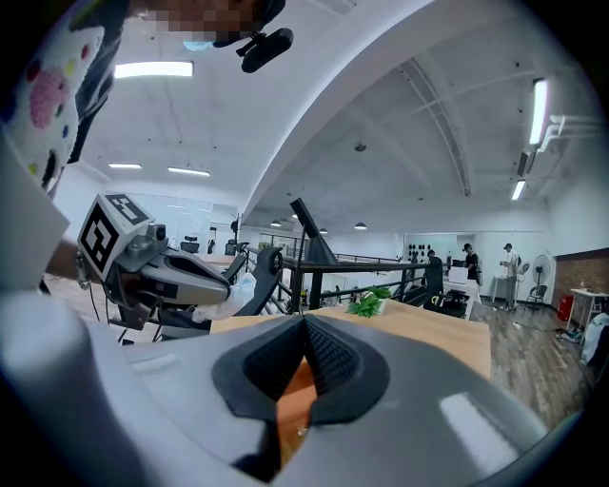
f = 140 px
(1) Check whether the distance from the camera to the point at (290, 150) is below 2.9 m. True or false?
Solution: True.
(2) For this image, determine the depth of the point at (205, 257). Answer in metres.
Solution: 2.38
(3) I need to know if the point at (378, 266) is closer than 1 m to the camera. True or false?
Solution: False.
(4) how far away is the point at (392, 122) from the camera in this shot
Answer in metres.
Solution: 1.91
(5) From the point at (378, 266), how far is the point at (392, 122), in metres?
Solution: 2.66
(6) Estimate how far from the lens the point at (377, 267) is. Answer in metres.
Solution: 1.30
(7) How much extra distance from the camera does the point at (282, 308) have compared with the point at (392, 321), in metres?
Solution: 0.46
